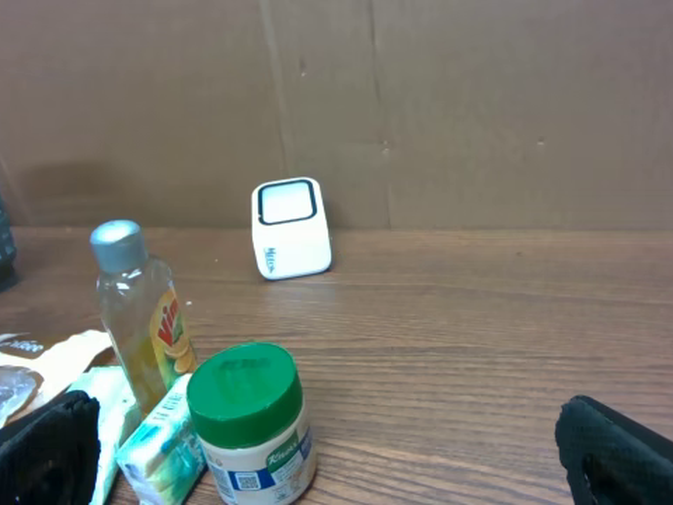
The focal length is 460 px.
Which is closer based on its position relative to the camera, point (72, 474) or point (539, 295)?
point (72, 474)

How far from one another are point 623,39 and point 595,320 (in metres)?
0.30

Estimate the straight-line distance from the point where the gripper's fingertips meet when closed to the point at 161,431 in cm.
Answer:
23.5

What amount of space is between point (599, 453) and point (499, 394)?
28.3 centimetres

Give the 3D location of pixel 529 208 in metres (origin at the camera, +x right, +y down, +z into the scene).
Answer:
(0.248, -0.057, 0.581)

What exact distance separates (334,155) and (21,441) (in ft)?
1.93

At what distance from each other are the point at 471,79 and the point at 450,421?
398 millimetres

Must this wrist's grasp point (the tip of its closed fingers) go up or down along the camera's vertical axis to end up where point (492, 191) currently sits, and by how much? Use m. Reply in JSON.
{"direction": "up", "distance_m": 0.114}

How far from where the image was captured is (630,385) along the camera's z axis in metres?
0.33

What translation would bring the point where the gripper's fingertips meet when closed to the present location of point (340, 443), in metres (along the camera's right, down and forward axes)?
(0.002, 0.101, 0.226)

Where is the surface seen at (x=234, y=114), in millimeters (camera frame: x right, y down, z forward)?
(-147, -200, 659)

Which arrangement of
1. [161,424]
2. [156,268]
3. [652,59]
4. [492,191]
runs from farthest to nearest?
[492,191] > [652,59] > [156,268] > [161,424]

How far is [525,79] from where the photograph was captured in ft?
1.70

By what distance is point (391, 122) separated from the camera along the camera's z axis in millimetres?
590

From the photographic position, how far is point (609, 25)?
0.47m

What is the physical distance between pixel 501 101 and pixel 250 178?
1.219ft

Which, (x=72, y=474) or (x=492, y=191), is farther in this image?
(x=492, y=191)

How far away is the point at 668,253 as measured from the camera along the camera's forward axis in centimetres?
49.6

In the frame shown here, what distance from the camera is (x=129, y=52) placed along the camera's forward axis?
2.198ft

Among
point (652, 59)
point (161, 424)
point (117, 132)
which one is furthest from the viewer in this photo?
point (117, 132)

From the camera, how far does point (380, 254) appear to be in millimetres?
586

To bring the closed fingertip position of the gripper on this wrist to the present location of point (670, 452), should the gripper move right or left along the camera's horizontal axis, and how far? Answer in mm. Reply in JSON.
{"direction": "right", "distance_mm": 49}

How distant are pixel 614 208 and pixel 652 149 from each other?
77 millimetres

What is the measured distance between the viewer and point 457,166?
587mm

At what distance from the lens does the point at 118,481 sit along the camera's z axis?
0.32 metres

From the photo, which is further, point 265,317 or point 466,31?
point 466,31

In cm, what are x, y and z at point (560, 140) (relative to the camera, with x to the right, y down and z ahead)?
(26.7, -13.3, 53.5)
